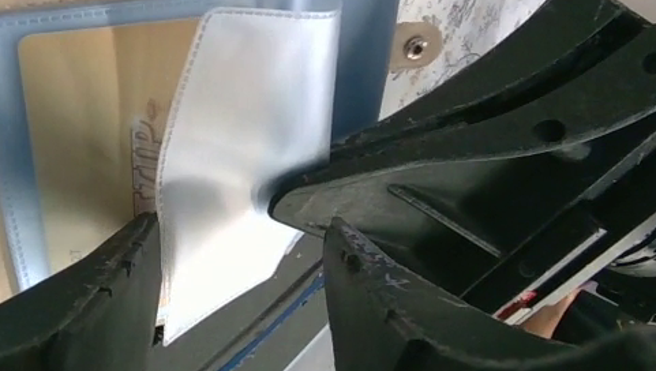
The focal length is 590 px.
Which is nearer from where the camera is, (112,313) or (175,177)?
(112,313)

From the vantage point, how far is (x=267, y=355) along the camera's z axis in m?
0.345

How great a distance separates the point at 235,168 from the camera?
0.148m

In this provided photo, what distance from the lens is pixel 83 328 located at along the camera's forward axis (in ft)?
0.255

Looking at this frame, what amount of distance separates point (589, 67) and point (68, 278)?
0.154 meters

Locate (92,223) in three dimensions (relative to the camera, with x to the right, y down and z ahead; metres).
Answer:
(-0.063, 0.010, 0.150)

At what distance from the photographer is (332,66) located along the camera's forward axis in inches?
5.81

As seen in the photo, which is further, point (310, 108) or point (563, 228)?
point (563, 228)

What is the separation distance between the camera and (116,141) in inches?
5.54

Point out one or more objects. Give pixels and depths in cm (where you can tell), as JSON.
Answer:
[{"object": "clear sleeve", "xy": [247, 119]}, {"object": "pale gold card", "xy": [83, 126], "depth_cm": 13.1}]

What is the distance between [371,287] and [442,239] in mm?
100

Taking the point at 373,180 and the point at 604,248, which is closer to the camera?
the point at 373,180

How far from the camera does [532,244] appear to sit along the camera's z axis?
18.6 cm

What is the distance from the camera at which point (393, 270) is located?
0.107 metres

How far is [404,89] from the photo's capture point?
360mm

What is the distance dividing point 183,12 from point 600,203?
138 mm

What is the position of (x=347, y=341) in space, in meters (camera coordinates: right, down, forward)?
(0.003, 0.030, 0.115)

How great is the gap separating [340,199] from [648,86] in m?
0.086
